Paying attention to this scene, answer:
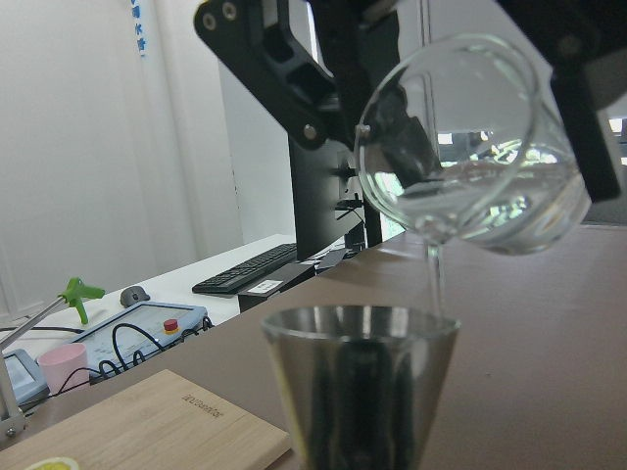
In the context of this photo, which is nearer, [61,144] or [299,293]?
[299,293]

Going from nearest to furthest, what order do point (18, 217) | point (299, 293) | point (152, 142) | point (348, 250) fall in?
point (299, 293) < point (348, 250) < point (18, 217) < point (152, 142)

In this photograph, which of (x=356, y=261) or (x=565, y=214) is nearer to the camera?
(x=565, y=214)

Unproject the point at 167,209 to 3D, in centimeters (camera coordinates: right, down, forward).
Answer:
(-84.1, -16.4, 261.0)

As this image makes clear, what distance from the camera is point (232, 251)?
5.429 ft

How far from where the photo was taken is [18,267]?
7.268ft

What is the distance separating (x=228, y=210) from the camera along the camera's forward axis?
2.46m

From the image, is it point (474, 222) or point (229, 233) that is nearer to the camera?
point (474, 222)

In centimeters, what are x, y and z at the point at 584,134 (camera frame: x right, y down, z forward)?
(6.8, -2.6, 11.4)

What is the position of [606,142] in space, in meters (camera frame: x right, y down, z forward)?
(0.074, -0.024, 0.115)

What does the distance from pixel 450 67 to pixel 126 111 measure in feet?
9.18

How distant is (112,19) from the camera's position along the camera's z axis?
98.07 inches

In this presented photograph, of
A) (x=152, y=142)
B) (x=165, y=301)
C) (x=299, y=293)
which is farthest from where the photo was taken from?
(x=152, y=142)

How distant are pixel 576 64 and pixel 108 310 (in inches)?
49.46

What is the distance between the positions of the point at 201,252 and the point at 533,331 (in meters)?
2.22

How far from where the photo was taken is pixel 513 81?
0.12 meters

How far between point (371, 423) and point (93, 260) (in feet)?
8.66

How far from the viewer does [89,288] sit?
1135 mm

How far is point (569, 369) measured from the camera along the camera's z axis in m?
0.55

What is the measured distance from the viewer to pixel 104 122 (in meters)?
2.52

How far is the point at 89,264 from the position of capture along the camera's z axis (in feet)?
8.18

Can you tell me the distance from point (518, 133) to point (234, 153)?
235.0cm

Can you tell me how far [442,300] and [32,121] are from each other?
2277 mm
